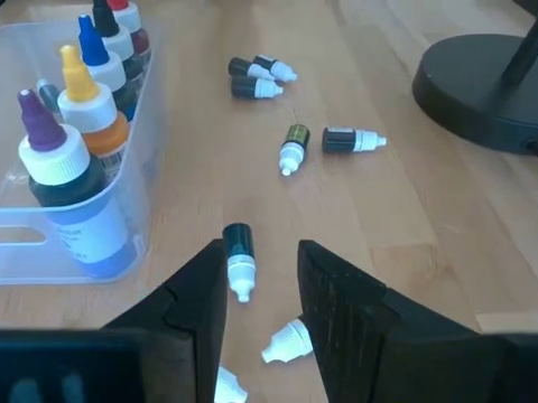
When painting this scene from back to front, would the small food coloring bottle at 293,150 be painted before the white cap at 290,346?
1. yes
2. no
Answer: 1
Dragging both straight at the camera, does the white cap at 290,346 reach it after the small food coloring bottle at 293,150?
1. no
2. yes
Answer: 1
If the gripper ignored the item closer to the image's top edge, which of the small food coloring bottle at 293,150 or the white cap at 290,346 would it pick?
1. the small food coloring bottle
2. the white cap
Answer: 2
